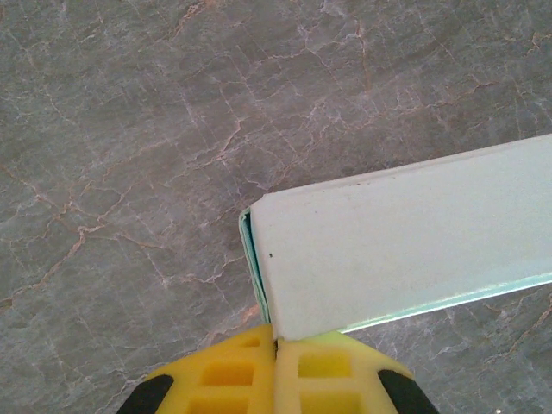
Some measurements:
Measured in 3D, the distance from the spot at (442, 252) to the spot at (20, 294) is 0.212 m.
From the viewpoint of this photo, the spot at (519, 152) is 0.097 m away.
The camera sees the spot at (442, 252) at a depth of 0.088 m.
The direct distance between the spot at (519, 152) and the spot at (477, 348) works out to 0.167 m.
